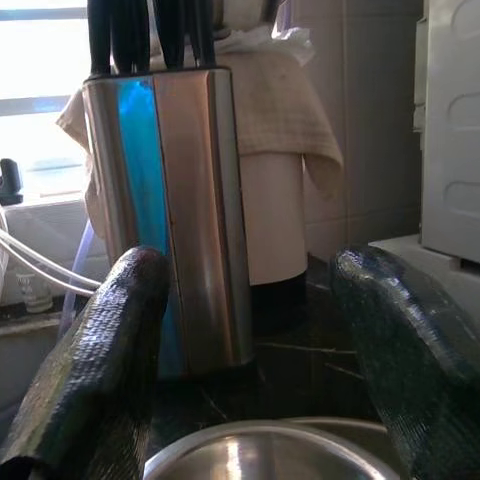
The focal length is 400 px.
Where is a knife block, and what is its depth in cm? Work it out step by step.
Location: (169, 210)
Endpoints: (152, 73), (181, 376)
Size in pixels = √((181 - 152)² + (376 - 73)²) = 304 px
Physical size ≈ 22.9 cm
Depth = focal length × physical size / size in pixels = 400 × 22.9 / 304 = 30.1 cm
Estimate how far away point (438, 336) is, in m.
0.061
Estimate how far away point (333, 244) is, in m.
0.643
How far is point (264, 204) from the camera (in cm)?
42.3
